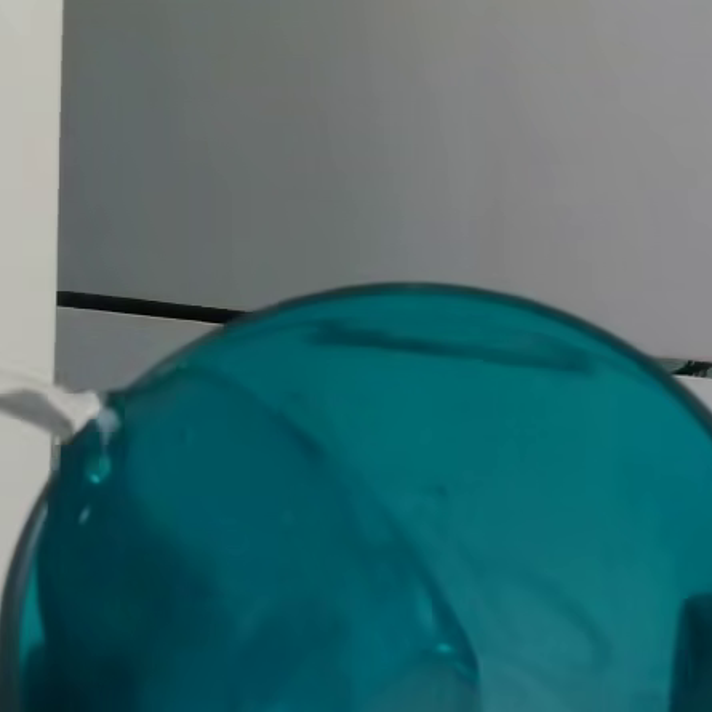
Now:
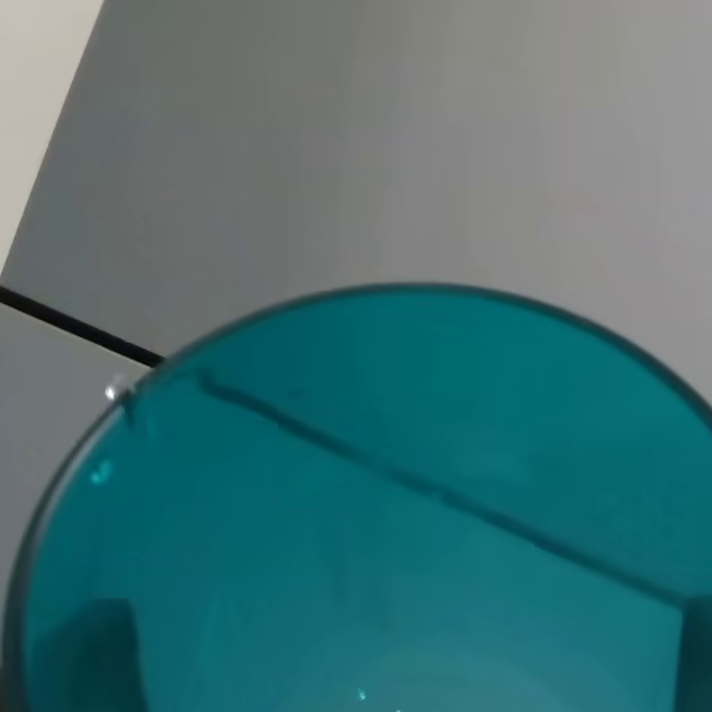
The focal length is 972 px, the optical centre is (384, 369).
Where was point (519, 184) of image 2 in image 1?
[573, 7]
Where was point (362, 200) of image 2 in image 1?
[410, 85]
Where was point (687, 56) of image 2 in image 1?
out of view
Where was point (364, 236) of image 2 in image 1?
[423, 122]
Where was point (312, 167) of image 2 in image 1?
[349, 68]
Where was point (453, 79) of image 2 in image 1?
out of view
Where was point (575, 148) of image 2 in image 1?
out of view
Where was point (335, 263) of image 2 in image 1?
[401, 161]
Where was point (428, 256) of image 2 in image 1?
[496, 121]
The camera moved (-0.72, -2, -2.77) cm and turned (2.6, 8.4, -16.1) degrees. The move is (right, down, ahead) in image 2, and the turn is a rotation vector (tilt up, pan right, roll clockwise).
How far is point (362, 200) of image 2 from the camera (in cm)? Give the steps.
Match in image 1: (410, 85)
Lens distortion: small
Corrected for the turn = (410, 85) rotated by (-2.6, -8.4, 16.1) degrees = (340, 130)
Parallax in y = 130 − 200 = -70 px
Pixels from centre = 130 − 369 = -239 px
Depth = (focal length × move down − pixels from centre × move ahead) / parallax = (972 × (-2) − (-239) × (-2.77)) / (-70) = (-1944 − 662.03) / (-70) = -2606.03 / (-70) = 37.2 cm
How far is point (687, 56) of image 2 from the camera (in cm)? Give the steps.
Match in image 1: out of view, so can't triangulate
Depth ≈ 34.4 cm
